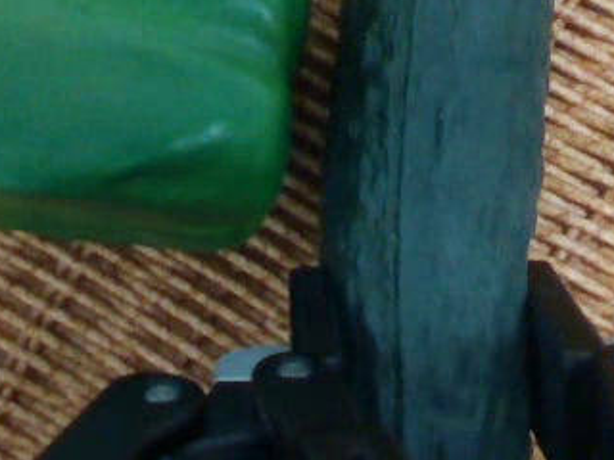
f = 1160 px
How far does the green bell pepper near (62, 68) lie from the point of view of this shot? (Unit: mm) Digits only. 186
Work out which of the long dark green cucumber near (444, 102) and point (570, 177) is closer to the camera. long dark green cucumber near (444, 102)
Measure point (77, 144) to the long dark green cucumber near (444, 102), straight line. (Unit: mm) Digits only. 59
What is the depth value of point (25, 357)? (Unit: mm) Digits only. 233
Does point (313, 280) fall at a range of less than 300 mm from the camera? True or false? True
how far away is point (68, 77) from the camera in this shot
(Unit: mm) Digits only. 186
How much distance lies between the green bell pepper near (62, 68) and point (359, 284), point to point? (Unit: mm) Digits only. 60
What is the direct line distance between point (570, 177) and point (313, 280)? (Unit: mm) Digits only. 75
